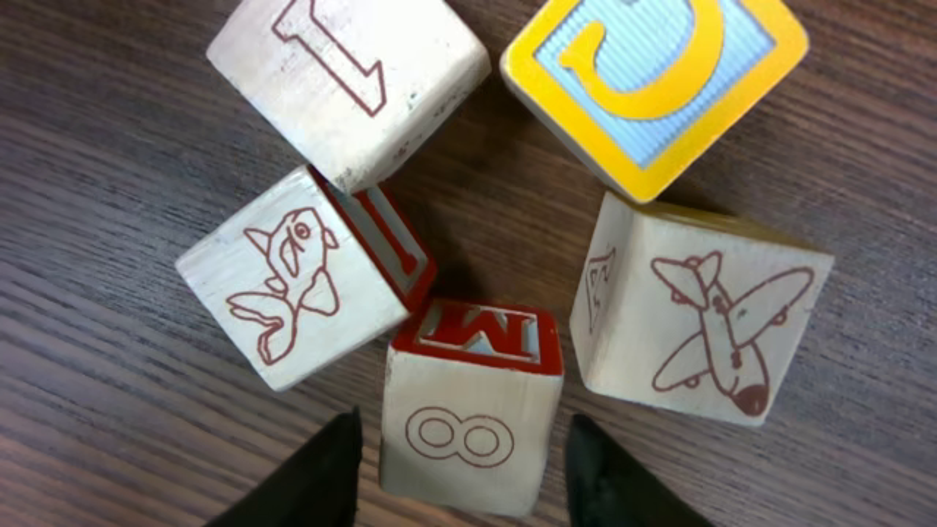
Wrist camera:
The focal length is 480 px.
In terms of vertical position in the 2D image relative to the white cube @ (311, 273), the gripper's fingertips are further down.
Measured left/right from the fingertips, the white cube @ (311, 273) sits 1.0 inches to the left.
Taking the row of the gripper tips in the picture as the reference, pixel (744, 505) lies below it.
